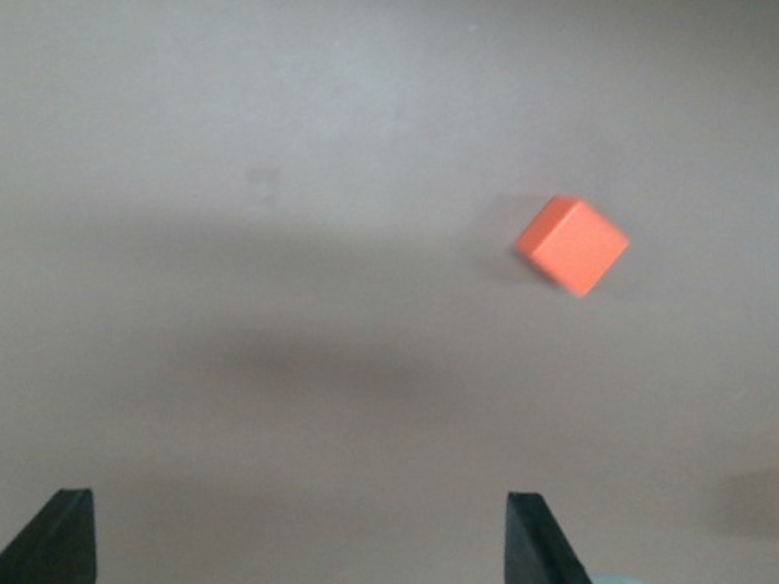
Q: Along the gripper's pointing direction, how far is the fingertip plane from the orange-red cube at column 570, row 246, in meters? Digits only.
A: 0.331
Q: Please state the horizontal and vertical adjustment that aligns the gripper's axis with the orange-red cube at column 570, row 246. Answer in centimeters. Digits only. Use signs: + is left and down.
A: [-16.7, -3.2]
